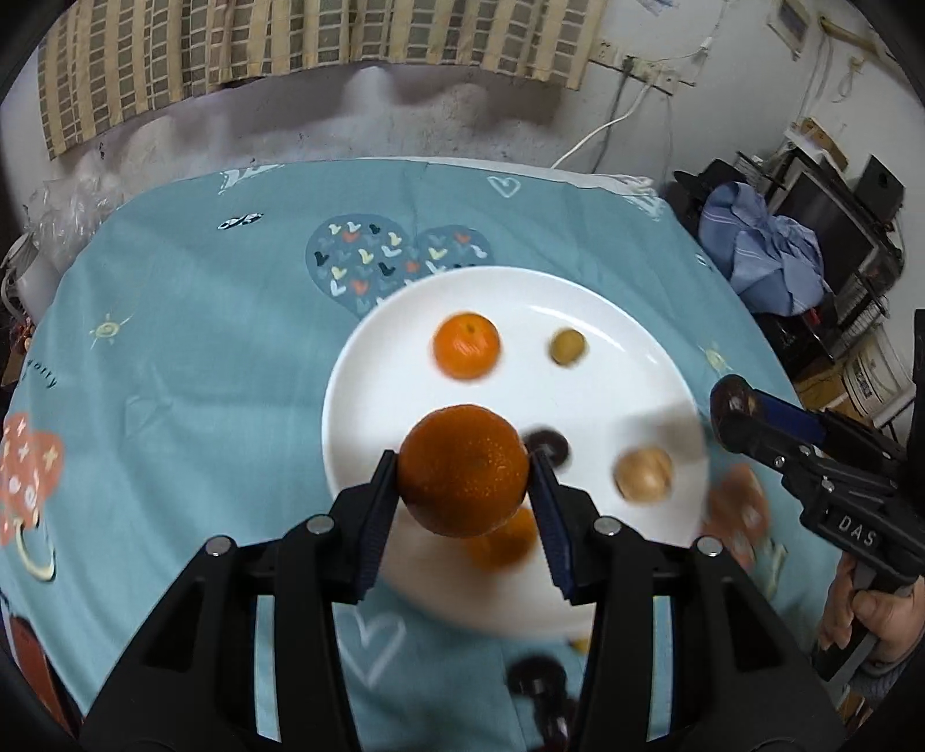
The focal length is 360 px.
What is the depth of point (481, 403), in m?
0.235
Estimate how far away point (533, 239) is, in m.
0.348
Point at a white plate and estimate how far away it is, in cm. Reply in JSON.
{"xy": [607, 324], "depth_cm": 27.4}
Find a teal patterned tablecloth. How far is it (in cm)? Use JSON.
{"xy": [203, 324], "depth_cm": 22.9}
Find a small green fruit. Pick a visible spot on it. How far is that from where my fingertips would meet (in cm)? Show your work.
Where the fingertips would meet: at (461, 459), depth ≈ 13.1 cm
Small green fruit: at (567, 347), depth ≈ 25.0 cm
Forward = object depth - fingertip depth = 25.0 - 13.1 = 11.9 cm
Right of the fingertips ≈ 7.7 cm
Down from the fingertips ≈ -4.9 cm
Straight-line distance = √(forward² + right² + down²) = √(11.9² + 7.7² + (-4.9)²) = 15.0 cm
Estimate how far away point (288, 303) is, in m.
0.255
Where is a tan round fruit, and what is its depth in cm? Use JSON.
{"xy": [643, 476], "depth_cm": 19.3}
